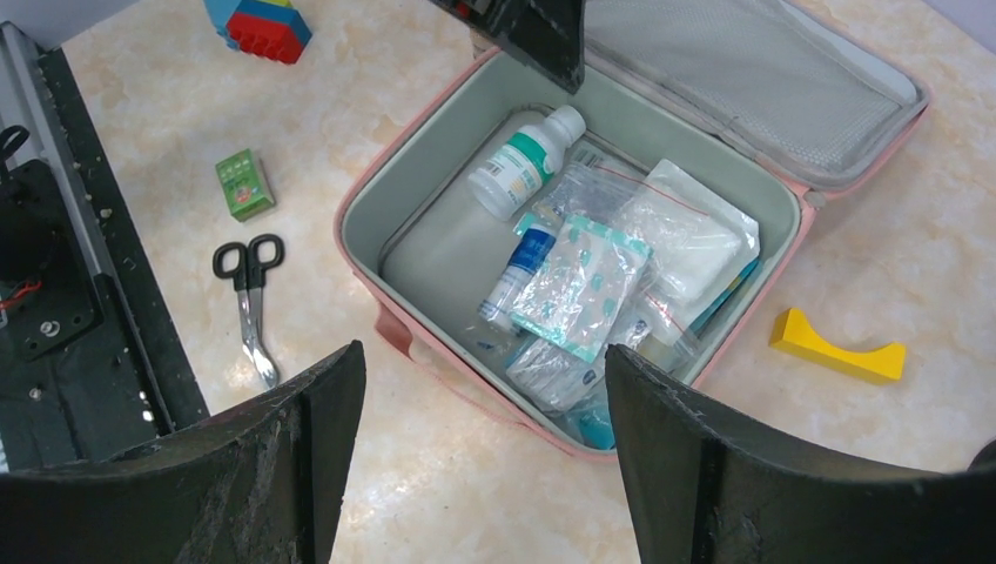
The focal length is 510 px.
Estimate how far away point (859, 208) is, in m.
0.39
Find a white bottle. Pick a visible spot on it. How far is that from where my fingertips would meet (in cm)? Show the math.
Where the fingertips would meet: at (484, 355), depth: about 14.9 cm
White bottle: at (524, 165), depth: about 37.8 cm
Ahead = object depth - fingertip depth = 37.8 - 14.9 = 22.9 cm
Right of the fingertips: about 2.3 cm
Down from the fingertips: about -11.0 cm
Distance = sqrt(ahead^2 + right^2 + down^2) = sqrt(22.9^2 + 2.3^2 + (-11.0)^2) = 25.5 cm
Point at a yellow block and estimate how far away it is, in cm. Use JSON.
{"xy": [876, 364], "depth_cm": 33.2}
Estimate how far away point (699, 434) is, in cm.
8.4
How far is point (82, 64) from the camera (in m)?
0.53
